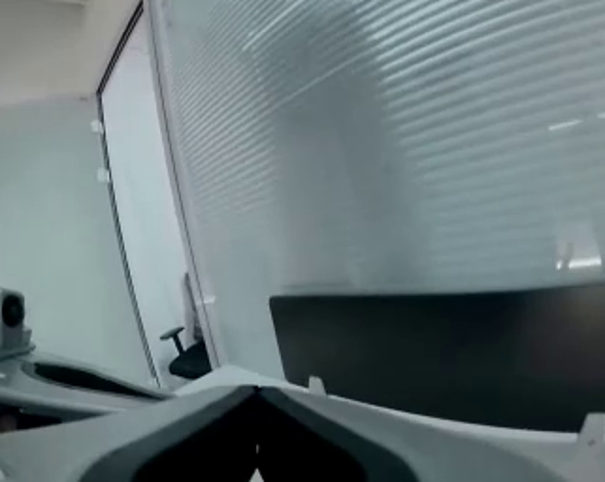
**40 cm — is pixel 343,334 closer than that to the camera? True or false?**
False

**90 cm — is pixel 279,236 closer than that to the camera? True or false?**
True

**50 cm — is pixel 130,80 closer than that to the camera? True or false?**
False

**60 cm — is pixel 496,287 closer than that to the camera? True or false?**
True

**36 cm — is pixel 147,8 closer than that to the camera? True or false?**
False

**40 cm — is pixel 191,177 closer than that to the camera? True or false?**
False

